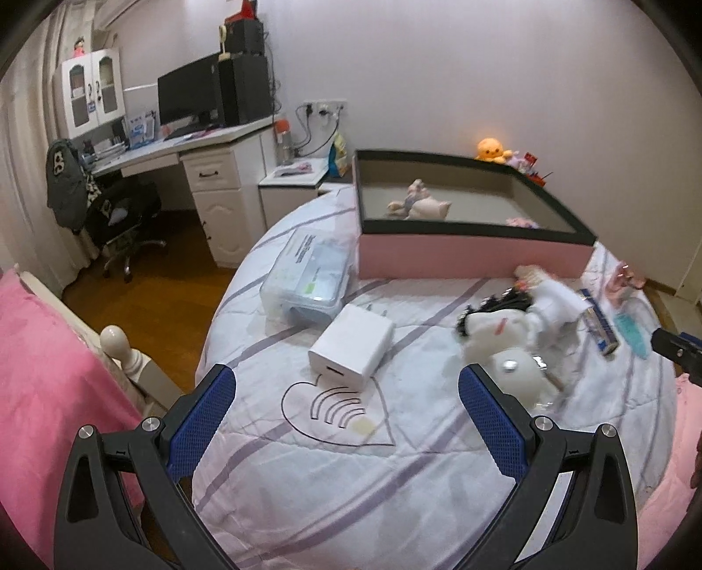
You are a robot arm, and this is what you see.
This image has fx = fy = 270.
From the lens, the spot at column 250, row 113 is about 41 inches away.
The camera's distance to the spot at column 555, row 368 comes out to 6 inches.
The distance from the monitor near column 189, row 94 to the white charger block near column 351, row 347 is 68 inches.
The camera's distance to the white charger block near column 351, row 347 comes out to 6 inches.
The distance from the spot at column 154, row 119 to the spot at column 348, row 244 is 84 inches.
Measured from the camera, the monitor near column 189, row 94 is 42 inches away.
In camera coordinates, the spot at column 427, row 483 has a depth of 4 inches.
